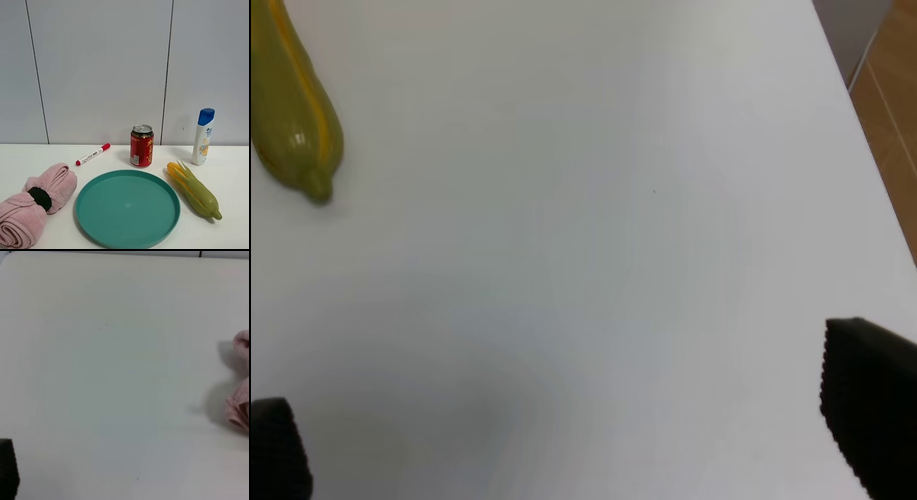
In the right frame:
- Which is farther out, the corn cob near (292, 109) or the spot at (543, 20)?
- the spot at (543, 20)
- What's the depth of the spot at (348, 126) in this frame (millimeters)?
- 369 millimeters
- Where along the depth axis is the spot at (499, 99), counting from the camera (millimeters)?
- 373 millimeters
- Is the spot at (748, 363) more distant from the camera than 700 millimeters?
- no
- Estimate how far from the lens the spot at (372, 144) is. Answer in millimeters.
- 363 millimeters
